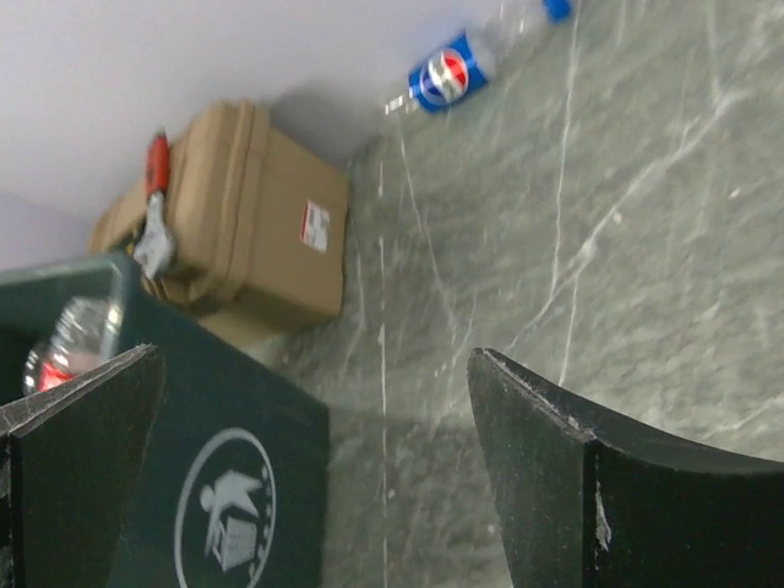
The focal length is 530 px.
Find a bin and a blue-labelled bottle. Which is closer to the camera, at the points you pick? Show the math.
Bin: at (267, 486), depth ≈ 47.6 cm
Blue-labelled bottle: at (455, 72), depth ≈ 55.1 cm
Depths: 47.6 < 55.1
Closer to the camera: bin
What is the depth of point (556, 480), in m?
0.091
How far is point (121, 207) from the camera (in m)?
0.757
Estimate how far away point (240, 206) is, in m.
0.550
